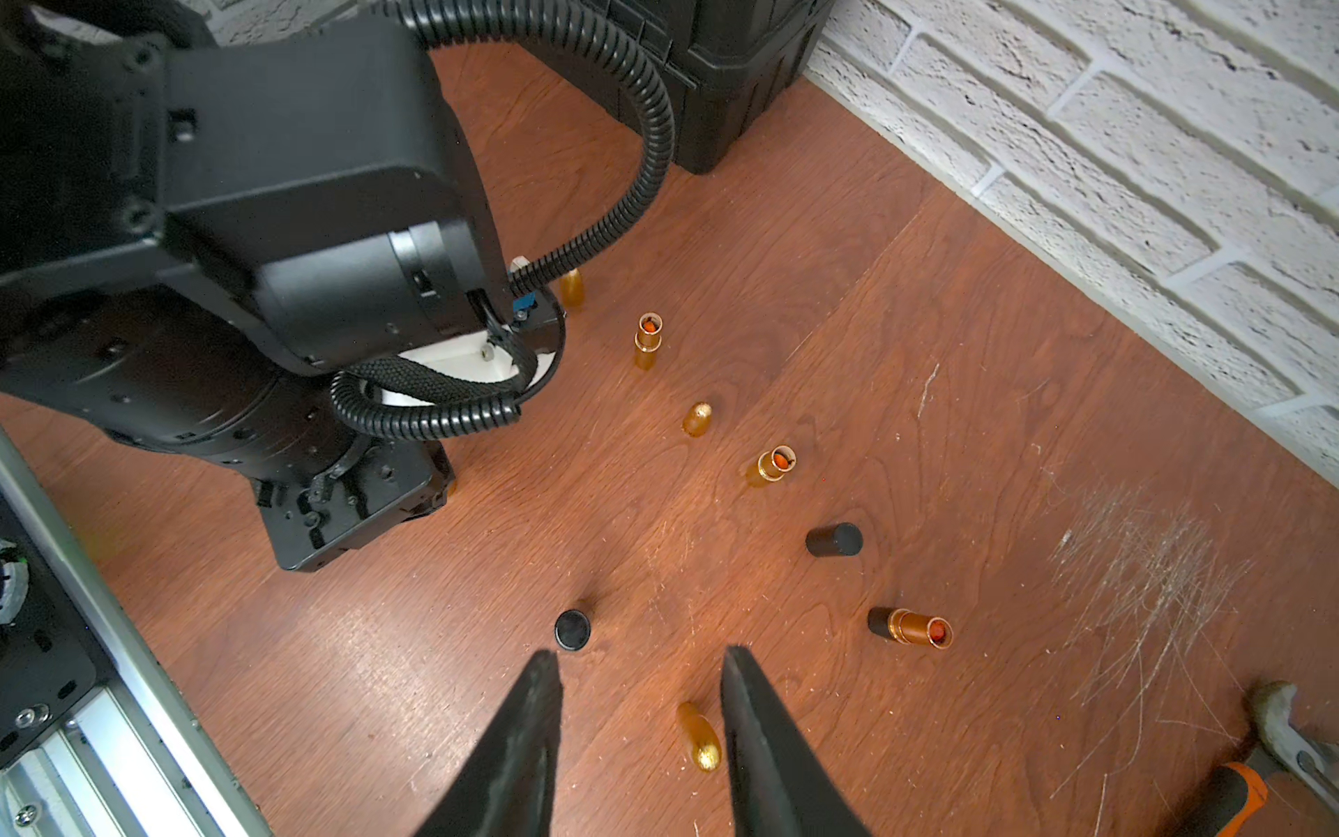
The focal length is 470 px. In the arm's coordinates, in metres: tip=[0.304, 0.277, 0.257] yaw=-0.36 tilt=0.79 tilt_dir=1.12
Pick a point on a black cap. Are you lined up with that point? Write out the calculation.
Black cap: at (574, 623)
Spot straight below the gripper: (619, 609)
Gap right in the image ≈ -0.026 m
Gap up in the image ≈ -0.002 m
Image right, in the arm's axes = (cos(yaw), sin(yaw)) = (cos(-0.36), sin(-0.36)) = (0.936, -0.352)
Image up, in the arm's axes = (-sin(yaw), cos(yaw)) = (0.352, 0.936)
Move = gap right · image right + gap up · image up = -0.026 · (0.936, -0.352) + (-0.002) · (0.352, 0.936) = (-0.025, 0.007) m
Target = tip + move = (0.304, 0.277) + (-0.025, 0.007) = (0.279, 0.284) m
Distance to move = √((-0.025)² + 0.007²) = 0.026 m
Lined up (within 0.02 m)? 0.026 ≥ 0.02, so no
